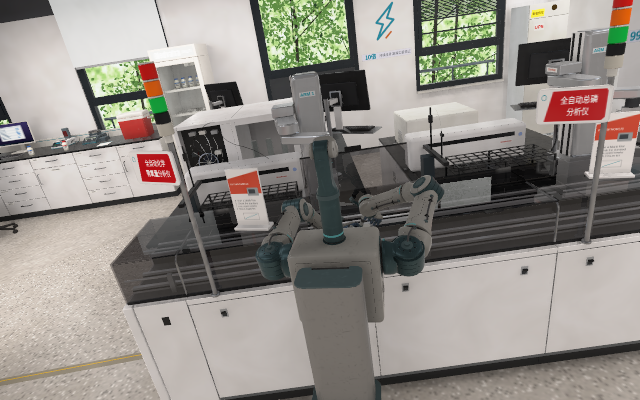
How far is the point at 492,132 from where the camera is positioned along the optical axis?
2.67 m

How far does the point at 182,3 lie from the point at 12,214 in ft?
12.59

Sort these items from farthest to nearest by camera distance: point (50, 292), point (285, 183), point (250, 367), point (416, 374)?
point (50, 292) > point (285, 183) > point (416, 374) > point (250, 367)

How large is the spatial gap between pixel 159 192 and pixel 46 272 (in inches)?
70.75

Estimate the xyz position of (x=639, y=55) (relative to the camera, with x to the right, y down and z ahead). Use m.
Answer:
(2.577, -1.166, 3.029)

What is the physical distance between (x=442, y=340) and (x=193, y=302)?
4.005 ft

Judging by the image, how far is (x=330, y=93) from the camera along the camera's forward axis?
288.6cm

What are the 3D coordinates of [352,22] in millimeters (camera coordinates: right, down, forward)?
(460, -2513, 5315)

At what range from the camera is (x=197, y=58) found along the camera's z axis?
15.645 ft

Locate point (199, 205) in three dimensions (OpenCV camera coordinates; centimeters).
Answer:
(-83.1, 3.8, 259.0)

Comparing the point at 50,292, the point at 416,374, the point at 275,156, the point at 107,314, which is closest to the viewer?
the point at 416,374

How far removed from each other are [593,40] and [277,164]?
2.00m

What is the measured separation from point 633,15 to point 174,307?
3.84 m

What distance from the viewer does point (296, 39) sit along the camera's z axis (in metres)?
7.91

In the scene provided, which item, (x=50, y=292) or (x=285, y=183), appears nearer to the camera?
(x=285, y=183)

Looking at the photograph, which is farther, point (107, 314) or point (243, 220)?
point (107, 314)

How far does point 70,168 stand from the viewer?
5.14 metres

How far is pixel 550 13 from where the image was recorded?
4.91m

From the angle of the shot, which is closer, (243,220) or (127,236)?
(243,220)

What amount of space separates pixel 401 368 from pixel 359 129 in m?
1.85

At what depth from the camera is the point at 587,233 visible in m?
1.66

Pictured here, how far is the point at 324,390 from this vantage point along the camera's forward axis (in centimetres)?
108.5

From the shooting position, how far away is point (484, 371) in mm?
2028
